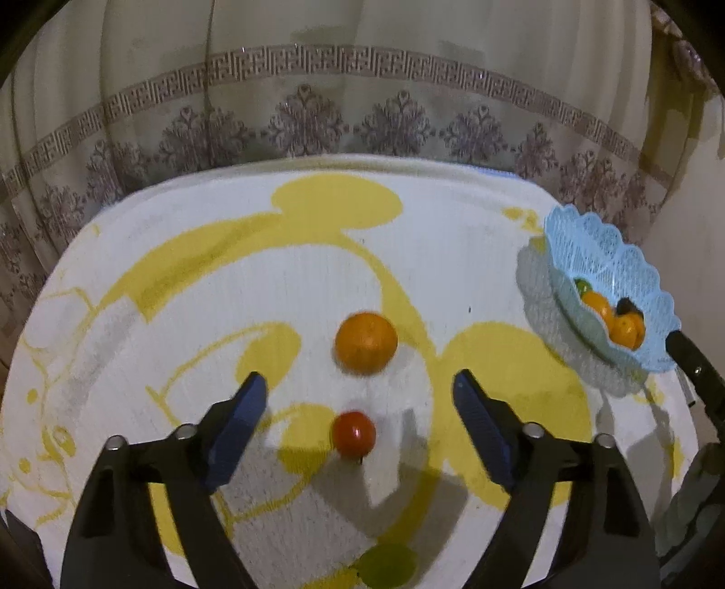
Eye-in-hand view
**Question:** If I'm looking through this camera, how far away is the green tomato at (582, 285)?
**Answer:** Along the camera's viewing axis, the green tomato at (582, 285) is 199mm out.

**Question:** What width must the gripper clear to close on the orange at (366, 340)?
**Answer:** The orange at (366, 340) has a width of 37mm.

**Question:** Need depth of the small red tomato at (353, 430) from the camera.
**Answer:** Seen from the camera, the small red tomato at (353, 430) lies at a depth of 134mm.

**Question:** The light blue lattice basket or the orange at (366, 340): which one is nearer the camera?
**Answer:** Weighing the light blue lattice basket against the orange at (366, 340) for camera distance, the nearer is the orange.

